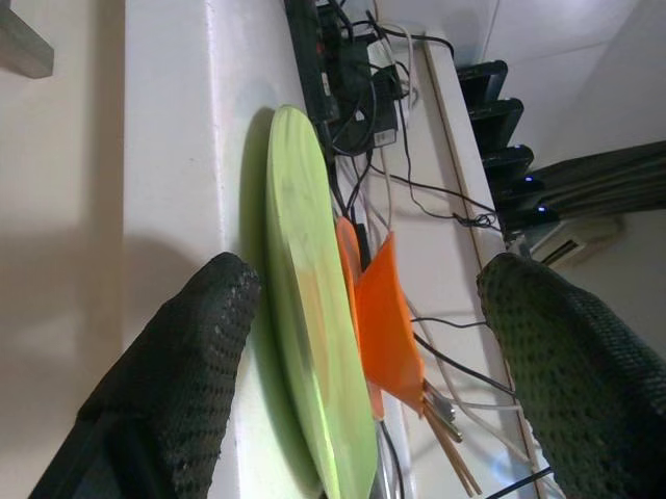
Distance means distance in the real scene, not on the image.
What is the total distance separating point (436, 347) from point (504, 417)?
138mm

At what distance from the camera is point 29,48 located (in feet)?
0.604

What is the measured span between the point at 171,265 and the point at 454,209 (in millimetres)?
632

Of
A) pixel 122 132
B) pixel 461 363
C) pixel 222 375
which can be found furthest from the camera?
pixel 461 363

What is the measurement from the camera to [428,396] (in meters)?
0.380

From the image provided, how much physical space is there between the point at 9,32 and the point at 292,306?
0.174 meters

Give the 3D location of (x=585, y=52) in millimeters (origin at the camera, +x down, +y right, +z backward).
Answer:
(-440, 550, -921)

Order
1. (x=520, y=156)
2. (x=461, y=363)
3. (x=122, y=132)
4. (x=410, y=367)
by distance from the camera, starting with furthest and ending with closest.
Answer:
(x=520, y=156) → (x=461, y=363) → (x=410, y=367) → (x=122, y=132)

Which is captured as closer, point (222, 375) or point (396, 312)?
point (222, 375)

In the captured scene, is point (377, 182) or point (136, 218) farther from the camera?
point (377, 182)

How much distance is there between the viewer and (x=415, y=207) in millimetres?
728

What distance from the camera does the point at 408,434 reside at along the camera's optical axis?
0.631m

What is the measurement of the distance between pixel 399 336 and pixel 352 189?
374 mm

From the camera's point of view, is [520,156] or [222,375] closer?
[222,375]

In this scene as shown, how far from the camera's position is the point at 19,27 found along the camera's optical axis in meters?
0.183

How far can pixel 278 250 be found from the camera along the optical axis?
0.483 feet

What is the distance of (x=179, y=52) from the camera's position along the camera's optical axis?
0.163 metres

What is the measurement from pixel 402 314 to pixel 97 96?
288mm

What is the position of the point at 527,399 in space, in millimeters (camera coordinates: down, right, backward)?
(29, 38, -82)

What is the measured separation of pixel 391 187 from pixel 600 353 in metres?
0.685

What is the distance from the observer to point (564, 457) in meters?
0.070

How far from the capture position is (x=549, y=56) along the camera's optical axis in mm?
914

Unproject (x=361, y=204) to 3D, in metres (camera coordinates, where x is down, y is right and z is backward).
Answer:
(-0.081, 0.044, -0.727)
